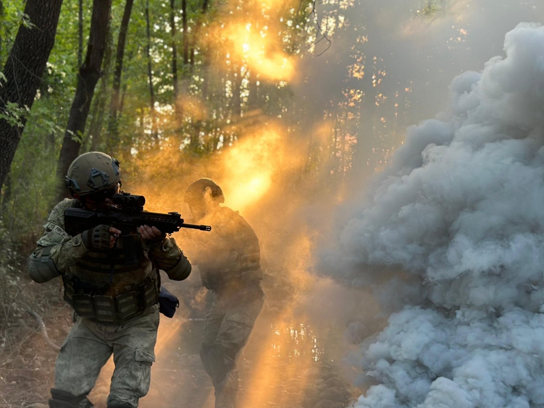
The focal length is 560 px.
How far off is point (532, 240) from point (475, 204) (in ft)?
1.68

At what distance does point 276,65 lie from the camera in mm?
21890

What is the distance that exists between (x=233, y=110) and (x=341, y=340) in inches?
654

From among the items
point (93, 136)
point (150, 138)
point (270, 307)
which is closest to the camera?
point (270, 307)

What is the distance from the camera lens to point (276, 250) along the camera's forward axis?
500 inches

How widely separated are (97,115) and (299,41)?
9160mm

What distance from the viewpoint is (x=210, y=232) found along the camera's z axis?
6.47m

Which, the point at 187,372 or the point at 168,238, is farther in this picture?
the point at 187,372

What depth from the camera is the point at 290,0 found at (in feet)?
58.2

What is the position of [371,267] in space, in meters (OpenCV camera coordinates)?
(0.89, 0.57, 5.05)

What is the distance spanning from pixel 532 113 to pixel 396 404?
2430 mm

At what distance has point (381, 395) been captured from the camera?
412cm

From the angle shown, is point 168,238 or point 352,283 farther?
point 352,283

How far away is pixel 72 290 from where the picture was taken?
4022 mm

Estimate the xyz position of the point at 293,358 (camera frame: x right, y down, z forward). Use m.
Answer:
(0.29, 2.11, 7.69)

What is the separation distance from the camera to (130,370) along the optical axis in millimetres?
3881

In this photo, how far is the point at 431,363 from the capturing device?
13.4ft

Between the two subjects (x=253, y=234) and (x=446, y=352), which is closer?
(x=446, y=352)

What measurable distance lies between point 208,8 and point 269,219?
349 inches

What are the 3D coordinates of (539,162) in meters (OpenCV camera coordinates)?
(2.06, -0.32, 4.31)

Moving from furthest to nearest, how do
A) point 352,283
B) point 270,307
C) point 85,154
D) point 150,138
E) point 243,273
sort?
point 150,138 → point 270,307 → point 243,273 → point 352,283 → point 85,154

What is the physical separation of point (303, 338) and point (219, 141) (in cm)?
1367

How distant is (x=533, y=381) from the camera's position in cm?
374
